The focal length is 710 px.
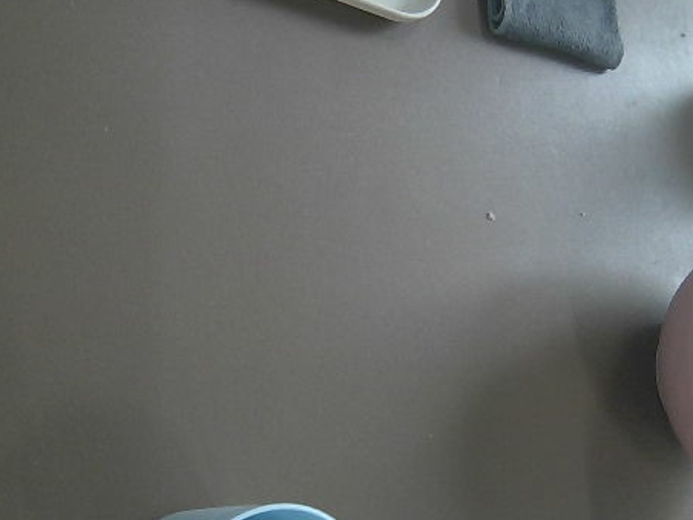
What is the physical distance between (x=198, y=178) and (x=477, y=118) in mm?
185

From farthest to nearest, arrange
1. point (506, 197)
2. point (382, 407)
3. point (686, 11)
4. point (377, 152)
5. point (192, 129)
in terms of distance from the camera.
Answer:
point (686, 11) > point (506, 197) > point (377, 152) > point (382, 407) > point (192, 129)

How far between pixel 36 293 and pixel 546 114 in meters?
0.329

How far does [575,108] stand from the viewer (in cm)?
48.2

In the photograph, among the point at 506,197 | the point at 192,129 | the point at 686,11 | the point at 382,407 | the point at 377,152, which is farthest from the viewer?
the point at 686,11

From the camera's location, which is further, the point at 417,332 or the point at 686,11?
the point at 686,11

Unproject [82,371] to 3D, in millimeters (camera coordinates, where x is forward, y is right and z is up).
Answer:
(281, -103, -44)

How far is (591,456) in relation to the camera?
42.8 cm

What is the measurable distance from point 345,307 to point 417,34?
0.169m

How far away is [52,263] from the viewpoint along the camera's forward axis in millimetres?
283

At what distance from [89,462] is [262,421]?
7.5 cm

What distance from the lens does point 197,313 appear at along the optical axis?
0.311 meters

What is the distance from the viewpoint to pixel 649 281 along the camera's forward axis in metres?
0.492

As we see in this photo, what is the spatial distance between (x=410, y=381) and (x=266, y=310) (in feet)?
0.288

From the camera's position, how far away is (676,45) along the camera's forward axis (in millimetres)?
566

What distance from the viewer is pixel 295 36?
0.367m

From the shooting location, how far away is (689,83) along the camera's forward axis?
56.7 centimetres

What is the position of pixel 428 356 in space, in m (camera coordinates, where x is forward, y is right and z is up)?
(0.375, 0.044, -0.051)

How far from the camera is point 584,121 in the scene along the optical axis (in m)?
0.486

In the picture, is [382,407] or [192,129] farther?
[382,407]

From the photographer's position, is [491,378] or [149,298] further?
[491,378]

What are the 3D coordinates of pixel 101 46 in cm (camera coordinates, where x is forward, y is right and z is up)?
(31.2, -10.3, 9.0)

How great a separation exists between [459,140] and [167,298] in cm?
19.9
